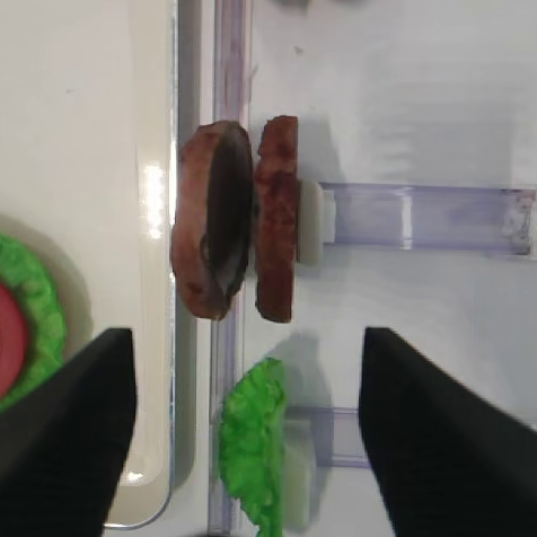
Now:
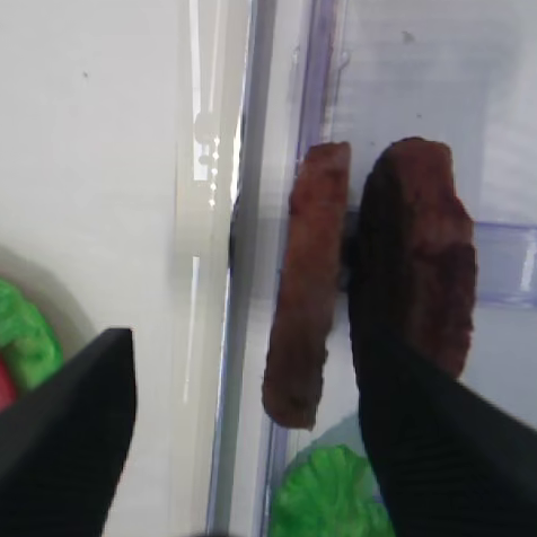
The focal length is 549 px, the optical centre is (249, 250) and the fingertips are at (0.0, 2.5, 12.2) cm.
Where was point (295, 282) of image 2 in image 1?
[182, 203]
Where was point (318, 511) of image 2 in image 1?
[257, 414]
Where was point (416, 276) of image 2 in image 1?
[258, 195]
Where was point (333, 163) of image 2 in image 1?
[212, 129]
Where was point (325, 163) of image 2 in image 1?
[206, 129]
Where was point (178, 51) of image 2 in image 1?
[133, 70]
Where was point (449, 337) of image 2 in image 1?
[279, 232]
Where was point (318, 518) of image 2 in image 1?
[258, 420]
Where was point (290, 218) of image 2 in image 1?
[180, 165]
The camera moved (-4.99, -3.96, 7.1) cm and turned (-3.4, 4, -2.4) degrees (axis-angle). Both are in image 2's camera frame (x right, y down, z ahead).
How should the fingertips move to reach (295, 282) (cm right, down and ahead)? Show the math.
In image 1: (182, 203)
Lens distortion: small
Without the rotation = (182, 203) rotated by (3.4, -4, 2.4) degrees = (145, 166)
Shift in x = 145 - 295 = -150 px
Pixels from centre = 145 - 249 = -104 px
Depth = (focal length * move right - pixels from centre * move ahead) / shift = (549 * (-4.99) - (-104) * 7.1) / (-150) = (-2739.51 - (-738.4)) / (-150) = -2001.11 / (-150) = 13.3 cm
Right of the camera = (x - centre x) * depth / focal length = (295 - 249) * 13.3 / 549 = 1.1 cm
Down from the camera = (y - centre y) * depth / focal length = (282 - 250) * 13.3 / 549 = 0.8 cm
Offset = (right, down, depth) - fingertips = (1.1, 0.8, 13.3) - (0.0, 2.5, 12.2) = (1.1, -1.7, 1.1) cm
Between the fingers? no
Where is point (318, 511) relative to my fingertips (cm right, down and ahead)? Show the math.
In image 1: (257, 414)
Lens distortion: small
Without the rotation = (257, 414) rotated by (3.4, -4, 2.4) degrees = (213, 379)
Shift in y = 379 - 511 = -132 px
Pixels from centre = 379 - 250 = 129 px
Depth = (focal length * move down - pixels from centre * move ahead) / shift = (549 * (-3.96) - 129 * 7.1) / (-132) = (-2174.04 - 915.9) / (-132) = -3089.94 / (-132) = 23.4 cm
Right of the camera = (x - centre x) * depth / focal length = (318 - 249) * 23.4 / 549 = 2.9 cm
Down from the camera = (y - centre y) * depth / focal length = (511 - 250) * 23.4 / 549 = 11.1 cm
Offset = (right, down, depth) - fingertips = (2.9, 11.1, 23.4) - (0.0, 2.5, 12.2) = (2.9, 8.6, 11.2) cm
Between the fingers? no
